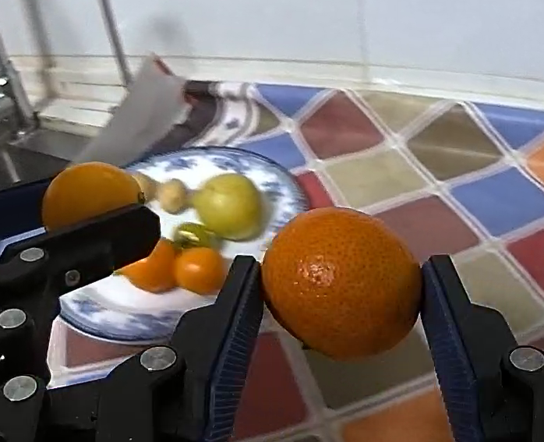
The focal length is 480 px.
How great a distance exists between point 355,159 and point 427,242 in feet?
0.399

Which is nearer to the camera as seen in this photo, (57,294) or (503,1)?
(57,294)

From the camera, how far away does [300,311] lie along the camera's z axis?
0.111 m

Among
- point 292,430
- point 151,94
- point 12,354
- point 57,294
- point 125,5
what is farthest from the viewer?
point 125,5

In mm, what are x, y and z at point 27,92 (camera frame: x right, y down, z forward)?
(-411, -192, 704)

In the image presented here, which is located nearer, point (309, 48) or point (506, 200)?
point (506, 200)

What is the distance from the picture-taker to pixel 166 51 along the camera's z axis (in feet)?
1.764

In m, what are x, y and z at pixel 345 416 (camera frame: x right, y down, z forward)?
(0.036, 0.106, 0.241)

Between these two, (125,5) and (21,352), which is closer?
(21,352)

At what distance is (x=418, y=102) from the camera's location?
39.7 centimetres

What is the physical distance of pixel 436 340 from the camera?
0.319 feet

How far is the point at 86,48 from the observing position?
0.606 meters

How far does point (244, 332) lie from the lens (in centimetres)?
10.4

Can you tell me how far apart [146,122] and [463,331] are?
1.460ft

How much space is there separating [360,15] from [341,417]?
0.332 metres

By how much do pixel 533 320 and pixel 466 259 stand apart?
0.218 feet

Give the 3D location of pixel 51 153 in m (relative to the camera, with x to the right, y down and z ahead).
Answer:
(-0.290, -0.077, 0.577)

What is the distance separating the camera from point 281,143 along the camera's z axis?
0.461 m

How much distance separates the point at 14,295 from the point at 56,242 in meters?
0.025

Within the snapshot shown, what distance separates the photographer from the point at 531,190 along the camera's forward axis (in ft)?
1.125

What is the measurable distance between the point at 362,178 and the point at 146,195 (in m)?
0.187

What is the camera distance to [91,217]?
5.81 inches

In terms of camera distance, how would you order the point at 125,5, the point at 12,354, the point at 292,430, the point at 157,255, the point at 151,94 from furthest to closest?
the point at 125,5 → the point at 151,94 → the point at 157,255 → the point at 292,430 → the point at 12,354
